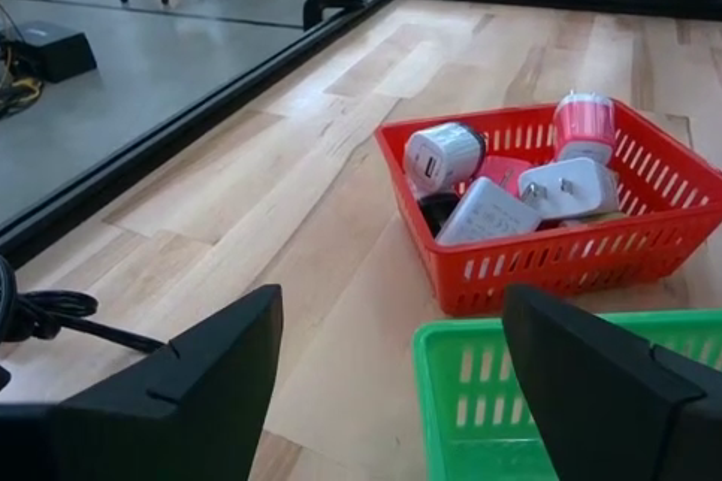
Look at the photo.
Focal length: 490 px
How far does the hand have to reach forward to get level with the red basket near (679,194)?
Options: 14.3 centimetres | 26.9 centimetres
-> 14.3 centimetres
Which side would I find the red basket near (679,194) on relative to my fingers, left or right?
Options: right | left
-> right
